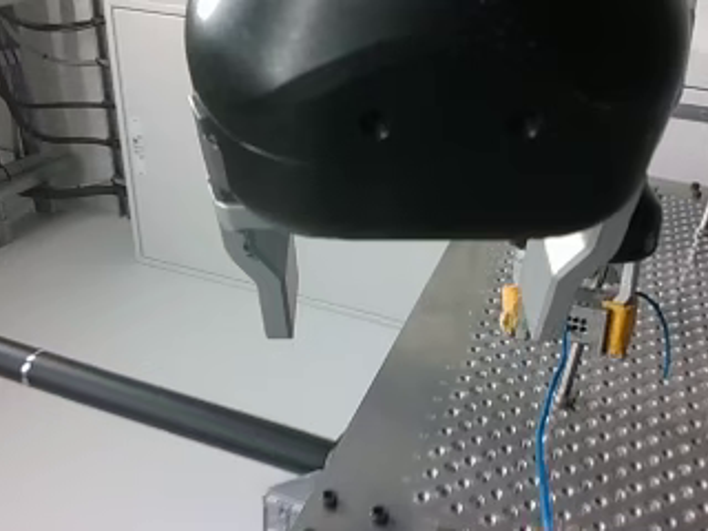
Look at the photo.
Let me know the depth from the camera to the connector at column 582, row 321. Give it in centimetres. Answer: approx. 34.2 centimetres
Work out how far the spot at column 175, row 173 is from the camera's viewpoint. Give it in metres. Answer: approx. 1.747 metres
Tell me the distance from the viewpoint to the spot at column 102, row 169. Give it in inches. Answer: approx. 82.6 inches
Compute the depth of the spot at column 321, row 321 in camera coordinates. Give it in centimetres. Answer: approx. 175.3 centimetres
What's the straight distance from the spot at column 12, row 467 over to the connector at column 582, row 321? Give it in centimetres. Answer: approx. 127.5 centimetres
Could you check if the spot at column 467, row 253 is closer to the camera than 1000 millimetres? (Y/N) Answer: Y
